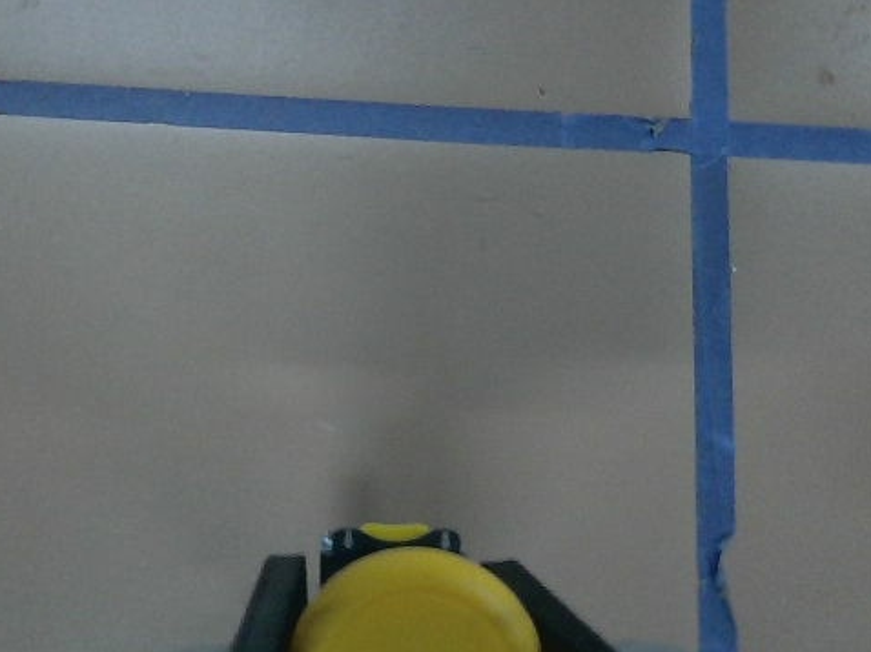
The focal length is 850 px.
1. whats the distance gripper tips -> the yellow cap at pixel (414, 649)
approximately 0.025 metres
